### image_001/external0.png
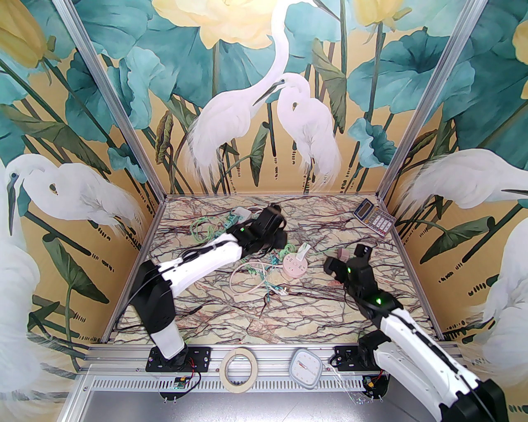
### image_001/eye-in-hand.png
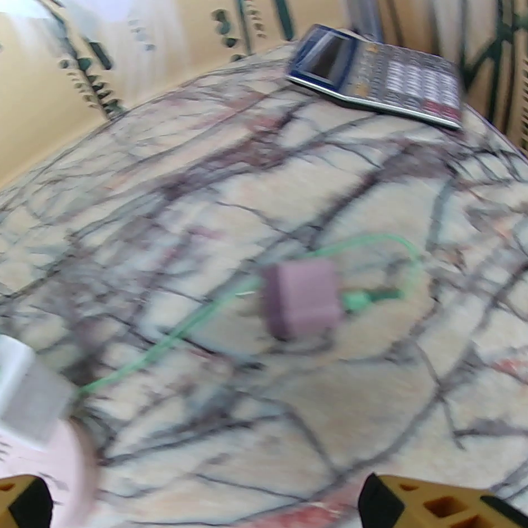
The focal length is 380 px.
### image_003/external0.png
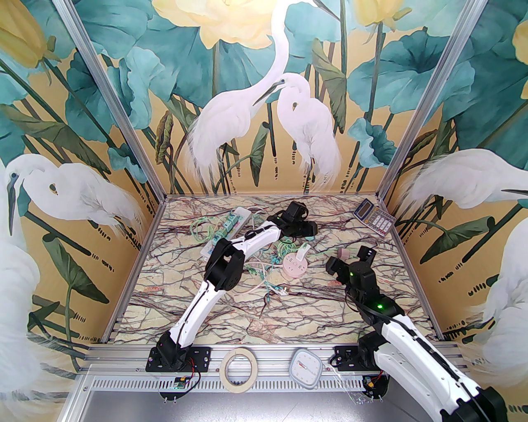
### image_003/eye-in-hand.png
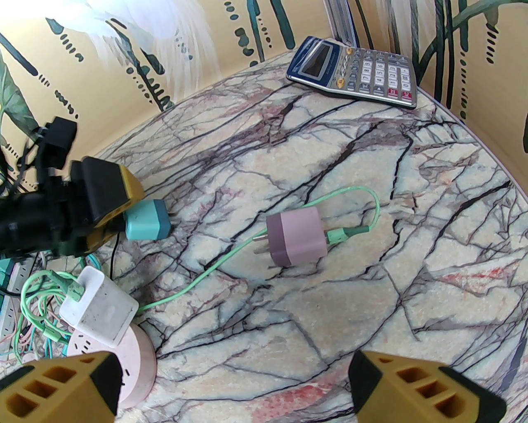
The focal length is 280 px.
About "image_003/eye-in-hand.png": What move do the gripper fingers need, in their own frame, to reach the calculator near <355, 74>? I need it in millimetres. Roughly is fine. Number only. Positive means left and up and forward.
[-156, 108, 306]
